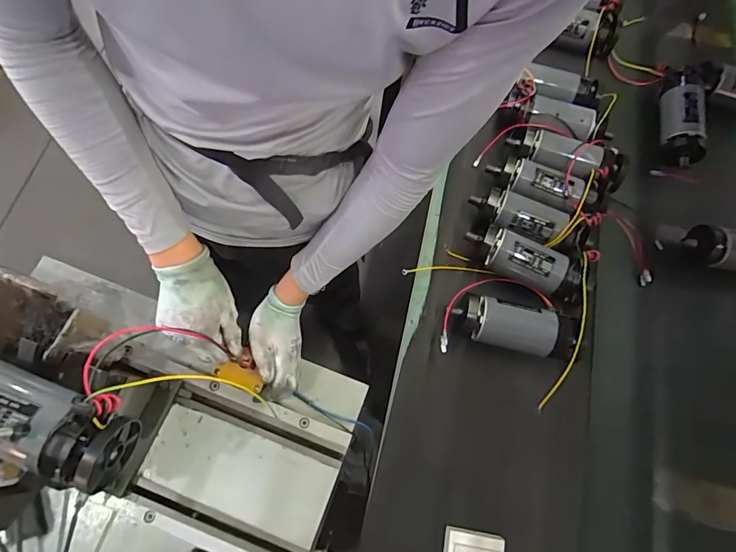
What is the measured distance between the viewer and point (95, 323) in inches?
23.73

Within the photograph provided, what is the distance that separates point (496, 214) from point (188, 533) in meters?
0.696

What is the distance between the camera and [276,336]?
60.0 cm

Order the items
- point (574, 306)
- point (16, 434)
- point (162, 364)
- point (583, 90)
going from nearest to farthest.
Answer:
point (16, 434)
point (162, 364)
point (574, 306)
point (583, 90)

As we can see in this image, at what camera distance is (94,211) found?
1581 millimetres

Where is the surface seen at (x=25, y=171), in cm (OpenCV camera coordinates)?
(-120.1, -36.5, 149.5)

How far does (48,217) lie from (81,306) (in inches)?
47.58

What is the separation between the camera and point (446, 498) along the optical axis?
2.220ft

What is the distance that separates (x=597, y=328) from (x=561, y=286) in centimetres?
11.1

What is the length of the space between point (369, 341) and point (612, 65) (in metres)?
0.982

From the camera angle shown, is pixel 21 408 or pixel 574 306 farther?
pixel 574 306

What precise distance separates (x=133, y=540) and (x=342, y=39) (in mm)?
688

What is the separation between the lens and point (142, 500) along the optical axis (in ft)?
1.936

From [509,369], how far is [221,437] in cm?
50.3

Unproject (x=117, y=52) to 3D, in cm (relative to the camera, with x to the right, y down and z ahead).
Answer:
(-22.3, -20.0, 38.0)

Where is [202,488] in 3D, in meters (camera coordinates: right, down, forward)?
(-0.234, 0.300, 0.601)

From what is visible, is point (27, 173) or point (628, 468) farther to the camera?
point (27, 173)

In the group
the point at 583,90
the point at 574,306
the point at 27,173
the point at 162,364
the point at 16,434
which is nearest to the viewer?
the point at 16,434

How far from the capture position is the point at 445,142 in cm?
38.6

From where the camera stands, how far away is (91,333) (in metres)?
0.599

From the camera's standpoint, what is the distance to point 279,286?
2.003ft

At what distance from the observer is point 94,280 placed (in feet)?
2.372

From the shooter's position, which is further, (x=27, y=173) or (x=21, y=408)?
(x=27, y=173)
